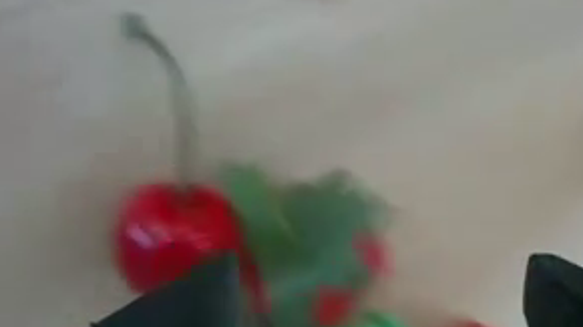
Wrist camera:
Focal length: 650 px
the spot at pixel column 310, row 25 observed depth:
6 inches.
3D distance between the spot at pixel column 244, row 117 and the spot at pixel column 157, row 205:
1 inch.
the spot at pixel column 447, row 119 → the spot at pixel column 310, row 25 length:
2 inches.
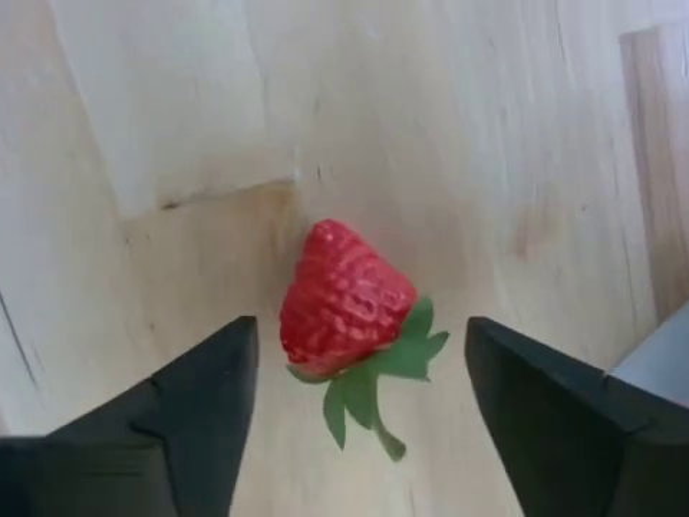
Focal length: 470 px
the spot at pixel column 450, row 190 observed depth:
5 inches.
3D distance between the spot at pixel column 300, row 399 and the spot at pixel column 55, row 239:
3 inches.
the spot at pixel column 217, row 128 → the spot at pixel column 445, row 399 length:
4 inches.
